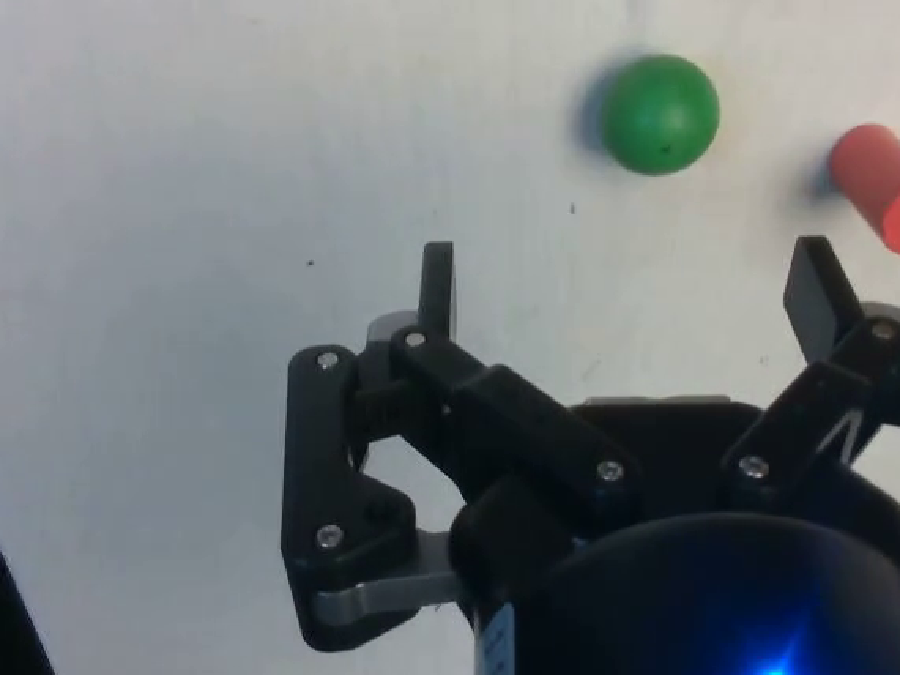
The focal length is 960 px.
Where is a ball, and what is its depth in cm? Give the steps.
Location: (661, 115)
Opposite edges: (601, 115), (719, 115)
Apparent span = 719 - 601 = 118 px
Real span: about 4.3 cm
Distance from the camera = focal length * real span / apparent span = 960 * 4.3 / 118 = 35.0 cm
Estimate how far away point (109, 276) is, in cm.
41.5
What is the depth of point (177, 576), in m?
0.52
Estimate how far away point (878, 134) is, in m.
0.39
